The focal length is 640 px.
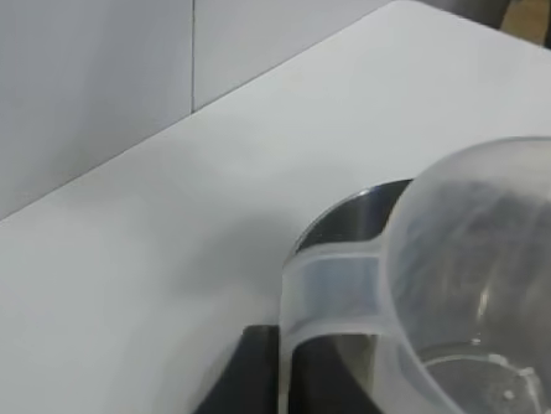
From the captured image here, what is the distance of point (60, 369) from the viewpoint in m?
0.404

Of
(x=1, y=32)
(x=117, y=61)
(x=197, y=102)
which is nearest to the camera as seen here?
(x=1, y=32)

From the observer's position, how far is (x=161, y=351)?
41.9 cm

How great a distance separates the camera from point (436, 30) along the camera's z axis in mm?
807

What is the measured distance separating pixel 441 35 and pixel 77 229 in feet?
1.696

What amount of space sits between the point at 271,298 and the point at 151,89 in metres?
0.191

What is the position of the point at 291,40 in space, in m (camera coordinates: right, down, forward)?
(0.016, -0.167, 0.647)

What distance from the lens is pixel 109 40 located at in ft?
1.472

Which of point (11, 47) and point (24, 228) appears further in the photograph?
point (24, 228)

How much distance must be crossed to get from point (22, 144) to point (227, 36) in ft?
0.677

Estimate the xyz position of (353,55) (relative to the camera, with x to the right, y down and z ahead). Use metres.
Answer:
(0.090, -0.176, 0.743)

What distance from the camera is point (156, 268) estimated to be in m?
0.477

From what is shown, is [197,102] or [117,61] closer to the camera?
[117,61]

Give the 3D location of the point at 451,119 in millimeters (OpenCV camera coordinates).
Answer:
(177, -88, 642)

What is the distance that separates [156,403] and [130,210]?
0.605ft

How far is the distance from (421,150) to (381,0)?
0.261 metres

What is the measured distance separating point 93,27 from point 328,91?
0.304 m

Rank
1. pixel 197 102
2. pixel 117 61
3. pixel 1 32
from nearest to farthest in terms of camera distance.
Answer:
1. pixel 1 32
2. pixel 117 61
3. pixel 197 102

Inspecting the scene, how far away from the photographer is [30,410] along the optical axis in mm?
381

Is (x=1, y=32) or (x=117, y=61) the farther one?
(x=117, y=61)

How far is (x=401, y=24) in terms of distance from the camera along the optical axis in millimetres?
812

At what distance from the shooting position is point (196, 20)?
512mm

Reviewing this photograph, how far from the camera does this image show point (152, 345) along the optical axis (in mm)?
422
